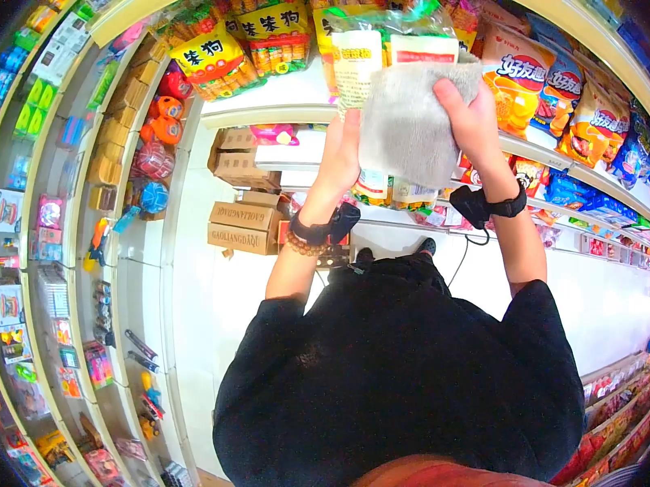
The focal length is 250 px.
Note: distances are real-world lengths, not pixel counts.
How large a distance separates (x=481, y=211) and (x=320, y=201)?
8.81 inches

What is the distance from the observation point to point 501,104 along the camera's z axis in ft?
1.003

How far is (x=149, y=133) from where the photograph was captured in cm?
125.7

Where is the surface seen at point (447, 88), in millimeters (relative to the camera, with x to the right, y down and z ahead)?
(115, -145, 181)

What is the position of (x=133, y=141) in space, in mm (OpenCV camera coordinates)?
(-1239, -667, 1167)

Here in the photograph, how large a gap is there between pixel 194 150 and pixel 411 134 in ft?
6.402

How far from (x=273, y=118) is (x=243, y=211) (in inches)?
35.47

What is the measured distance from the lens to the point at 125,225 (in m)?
1.152

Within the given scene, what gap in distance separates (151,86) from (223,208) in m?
1.061

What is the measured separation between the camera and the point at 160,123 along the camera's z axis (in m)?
1.295

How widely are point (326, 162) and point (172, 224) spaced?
176.8cm

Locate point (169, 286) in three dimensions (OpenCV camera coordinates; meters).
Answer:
(-1.190, 0.323, 1.627)

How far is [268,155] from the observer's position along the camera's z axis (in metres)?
0.810

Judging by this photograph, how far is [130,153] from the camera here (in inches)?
46.22

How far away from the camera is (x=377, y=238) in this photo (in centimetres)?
151.8

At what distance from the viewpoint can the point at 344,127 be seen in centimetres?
25.6

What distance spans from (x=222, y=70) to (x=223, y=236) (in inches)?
41.42

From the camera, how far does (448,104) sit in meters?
0.195
